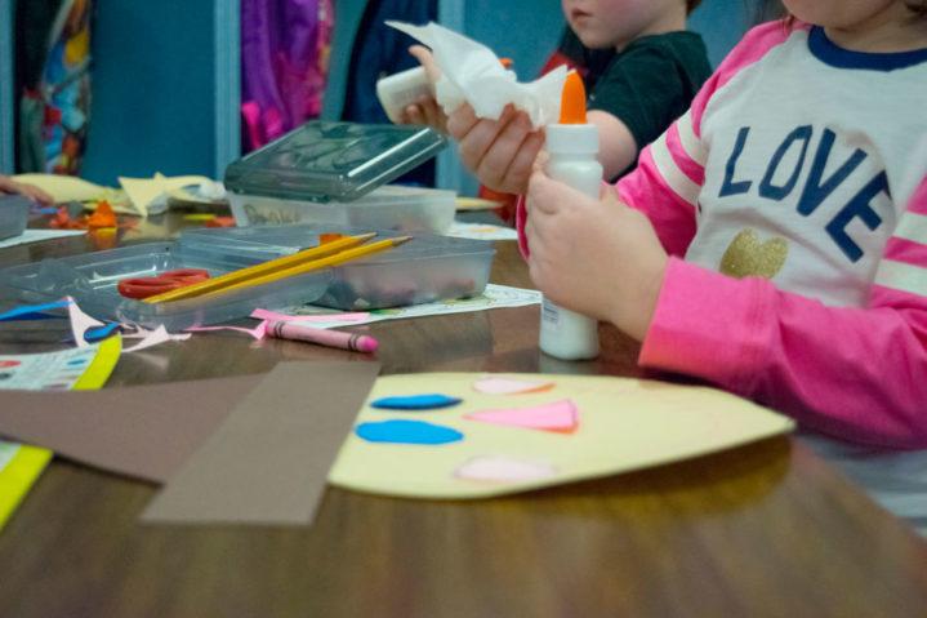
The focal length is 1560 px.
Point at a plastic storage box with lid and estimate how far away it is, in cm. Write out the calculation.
Position in the image: (368, 274)
Edges: (185, 240), (486, 279)
Size in pixels = sqrt((486 - 185)**2 + (279 - 240)**2) = 304 px
Real size ~ 18.1 cm
Depth = focal length * real size / size in pixels = 1560 * 18.1 / 304 = 92.9 cm
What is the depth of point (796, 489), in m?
0.617
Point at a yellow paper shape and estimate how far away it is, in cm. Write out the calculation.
Position in the image: (576, 454)
Edges: (341, 454), (789, 419)
Size in pixels = sqrt((789 - 341)**2 + (454 - 419)**2) = 449 px
Real size ~ 18.7 cm
Depth = focal length * real size / size in pixels = 1560 * 18.7 / 449 = 65.0 cm
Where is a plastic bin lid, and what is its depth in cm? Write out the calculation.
Position in the image: (333, 161)
Edges: (224, 179), (446, 141)
Size in pixels = sqrt((446 - 224)**2 + (179 - 141)**2) = 225 px
Real size ~ 18.2 cm
Depth = focal length * real size / size in pixels = 1560 * 18.2 / 225 = 126.2 cm
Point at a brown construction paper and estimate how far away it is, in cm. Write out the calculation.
Position in the image: (271, 450)
Edges: (145, 520), (377, 363)
Size in pixels = sqrt((377 - 145)**2 + (520 - 363)**2) = 280 px
Real size ~ 11.4 cm
Depth = focal length * real size / size in pixels = 1560 * 11.4 / 280 = 63.5 cm
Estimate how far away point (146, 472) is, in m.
0.617
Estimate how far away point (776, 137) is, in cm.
95.2
